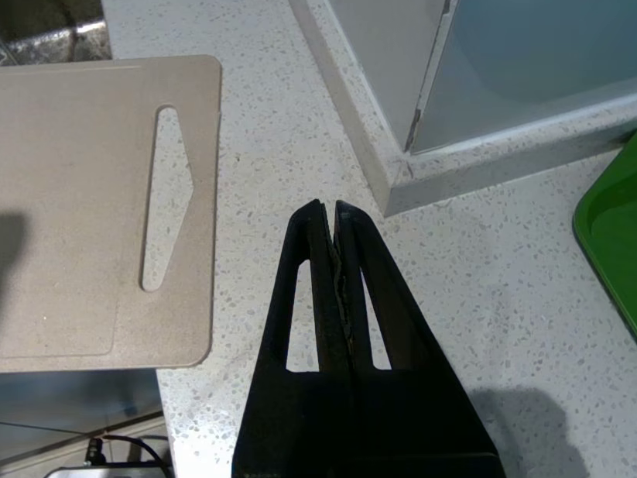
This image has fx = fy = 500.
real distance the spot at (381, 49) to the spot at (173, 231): 7.3 in
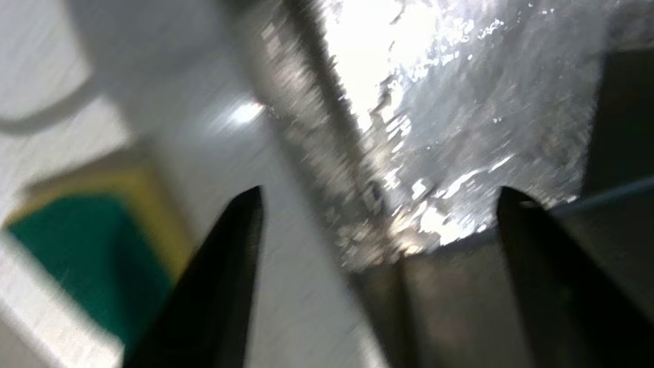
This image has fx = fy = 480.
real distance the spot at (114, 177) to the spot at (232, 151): 1.9 in
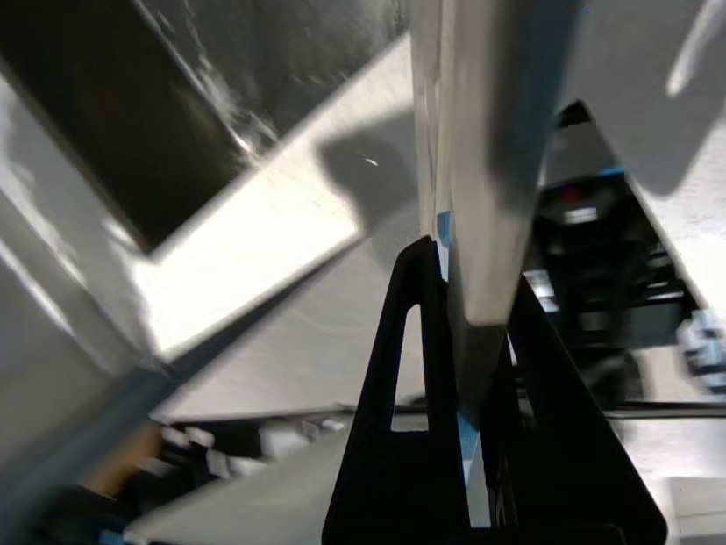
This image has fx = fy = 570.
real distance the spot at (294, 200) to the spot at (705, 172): 13.0 in
